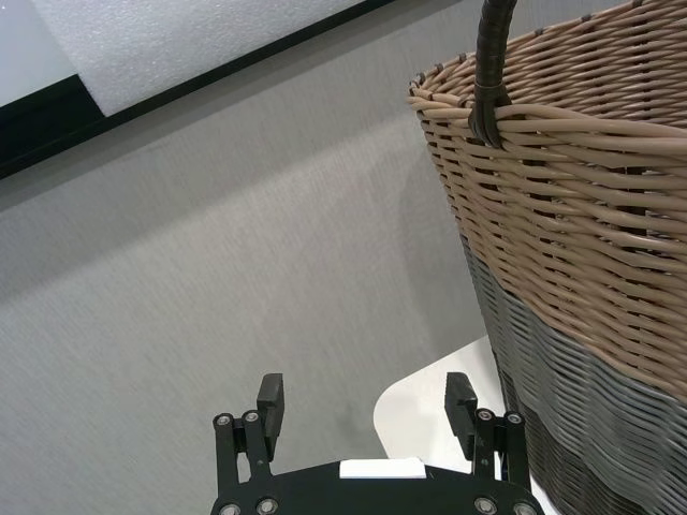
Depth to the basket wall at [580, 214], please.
That's 18.4 cm.

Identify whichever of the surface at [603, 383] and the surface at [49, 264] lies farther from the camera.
Farther: the surface at [49, 264]

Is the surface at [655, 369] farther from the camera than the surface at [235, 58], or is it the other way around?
The surface at [235, 58] sits farther back.

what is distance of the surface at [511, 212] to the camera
22.4 cm or so.

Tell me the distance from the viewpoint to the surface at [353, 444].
Estimated at 72.1 cm.

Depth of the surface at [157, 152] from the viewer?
It's 46.3 cm away.

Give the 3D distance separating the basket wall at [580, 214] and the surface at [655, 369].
8.3 cm or so.

